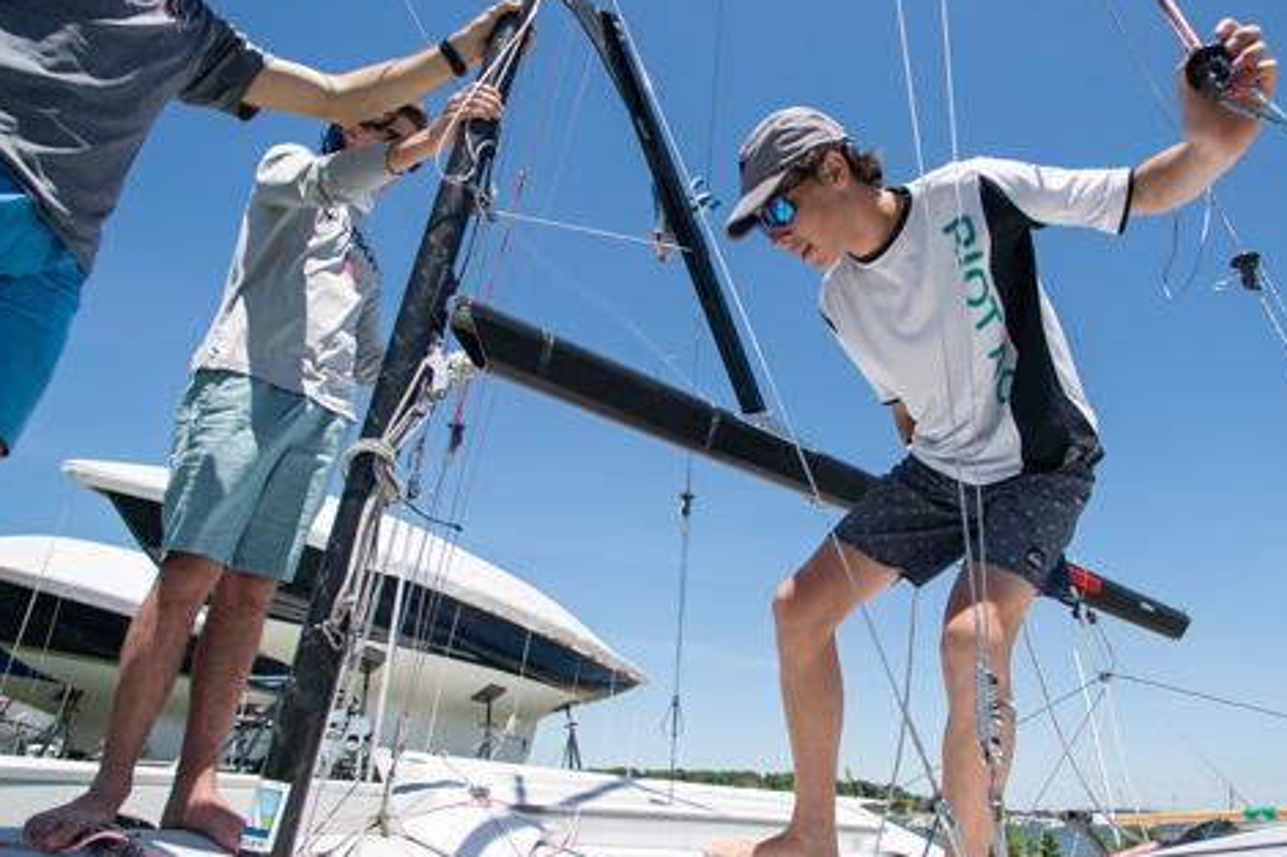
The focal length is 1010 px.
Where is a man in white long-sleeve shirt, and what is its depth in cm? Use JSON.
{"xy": [951, 417], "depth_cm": 212.3}
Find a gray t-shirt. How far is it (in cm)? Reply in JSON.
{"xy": [47, 12], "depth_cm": 140.0}
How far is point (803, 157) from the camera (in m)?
2.070
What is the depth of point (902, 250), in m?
2.113
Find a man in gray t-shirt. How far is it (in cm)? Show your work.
Pixel: (258, 450)
Edges: (61, 850), (406, 105)
Span in the image = sqrt((406 - 61)^2 + (850 - 105)^2) = 821 px
Real span ≈ 160.9 cm
Distance from the camera = focal length * real span / span in the image = 1010 * 160.9 / 821 = 197.9 cm
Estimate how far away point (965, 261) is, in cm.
204.8
